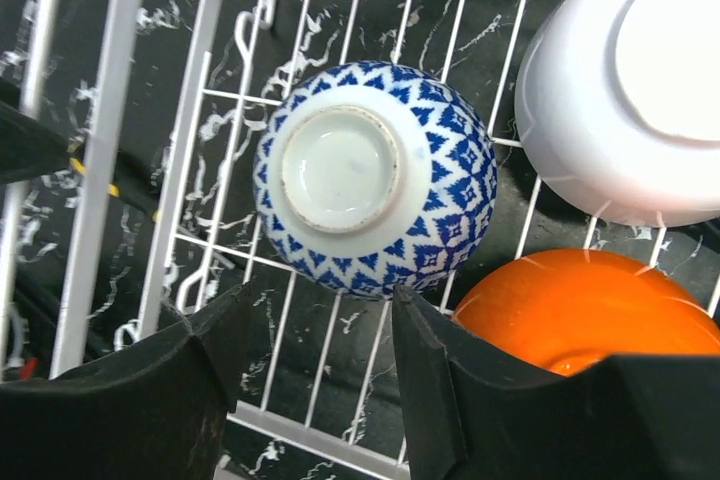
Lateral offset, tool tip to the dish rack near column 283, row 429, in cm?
left: 3.1
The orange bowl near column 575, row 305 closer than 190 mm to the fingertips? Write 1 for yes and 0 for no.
1
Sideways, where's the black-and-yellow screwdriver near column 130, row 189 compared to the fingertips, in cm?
left: 13.6
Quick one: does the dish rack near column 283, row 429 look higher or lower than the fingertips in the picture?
lower
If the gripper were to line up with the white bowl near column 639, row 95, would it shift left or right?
right
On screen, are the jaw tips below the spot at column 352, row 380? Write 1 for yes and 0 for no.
0
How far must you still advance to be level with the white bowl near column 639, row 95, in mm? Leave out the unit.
40
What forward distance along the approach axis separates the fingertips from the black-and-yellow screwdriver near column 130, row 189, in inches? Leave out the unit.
5.5
